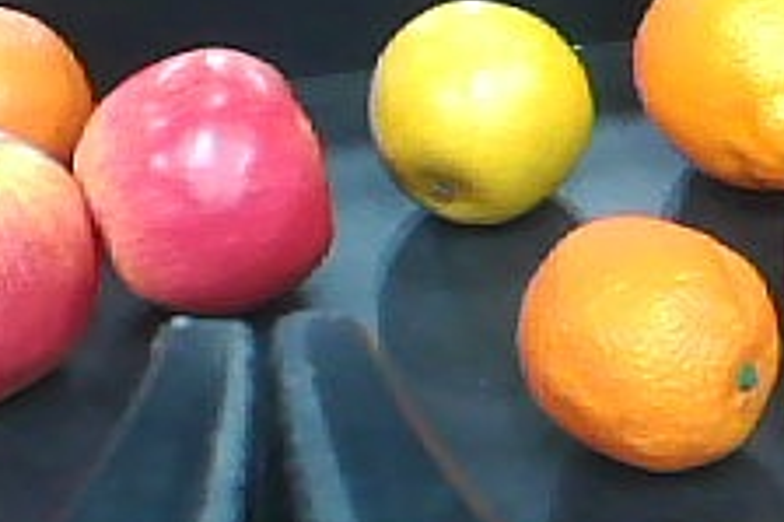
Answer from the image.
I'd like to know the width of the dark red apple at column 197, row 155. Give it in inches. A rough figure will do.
Approximately 3 in.
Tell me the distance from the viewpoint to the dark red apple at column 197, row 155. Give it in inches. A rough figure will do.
23 in.
